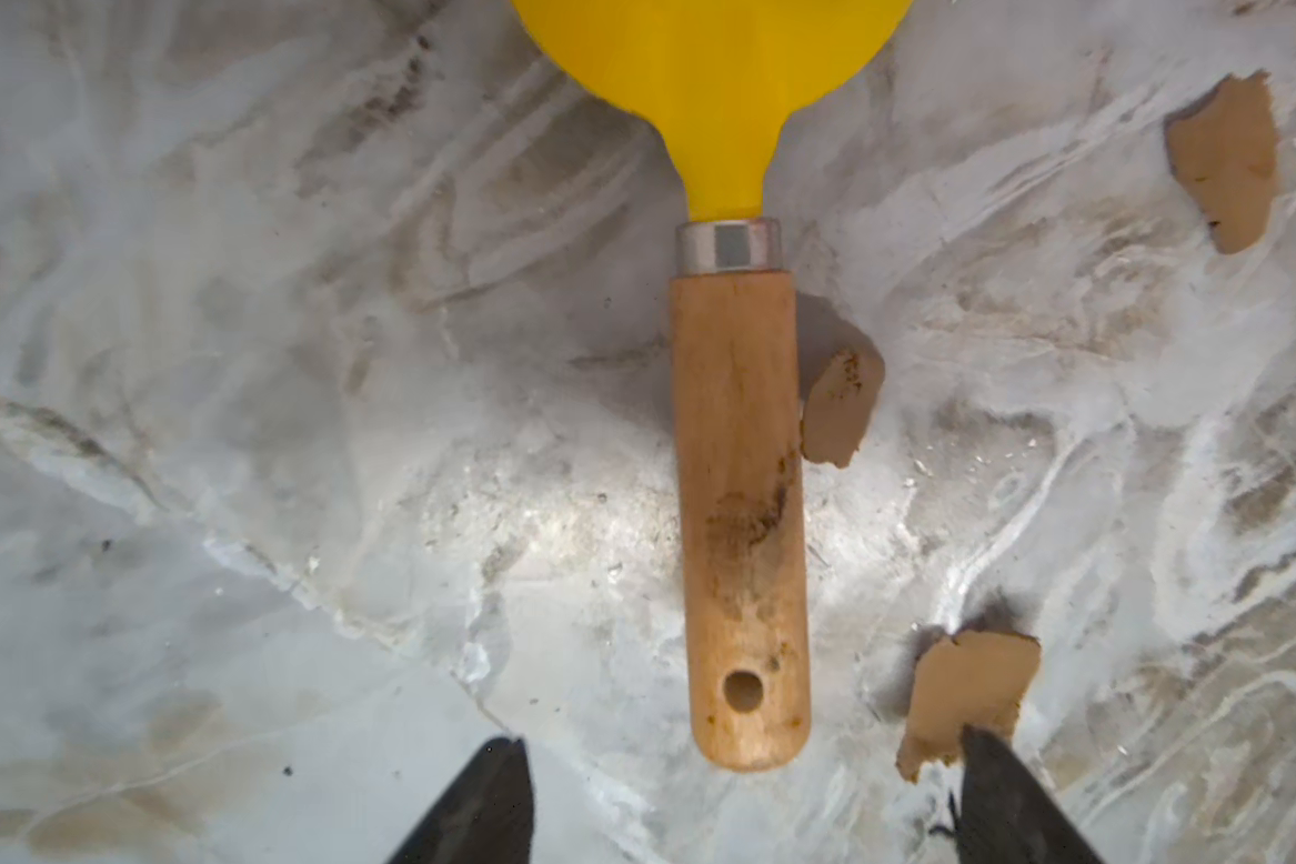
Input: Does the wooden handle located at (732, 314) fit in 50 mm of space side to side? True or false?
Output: True.
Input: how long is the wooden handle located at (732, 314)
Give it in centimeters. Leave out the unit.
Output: 8
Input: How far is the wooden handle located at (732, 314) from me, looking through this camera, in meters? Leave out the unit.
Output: 0.12
